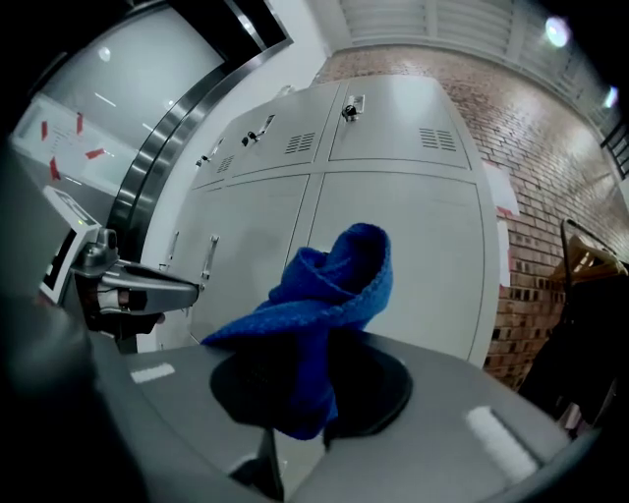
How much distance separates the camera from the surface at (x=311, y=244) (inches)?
Roughly 9.1 inches.
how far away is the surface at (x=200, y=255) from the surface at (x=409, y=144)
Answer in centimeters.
Roughly 53.9 centimeters.
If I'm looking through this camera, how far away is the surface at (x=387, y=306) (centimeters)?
Roughly 17.3 centimeters.
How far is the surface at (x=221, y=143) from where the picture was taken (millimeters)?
Roughly 508 millimeters.
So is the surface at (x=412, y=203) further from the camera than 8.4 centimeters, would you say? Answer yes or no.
Yes.
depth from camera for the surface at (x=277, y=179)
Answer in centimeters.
Roughly 29.9 centimeters.
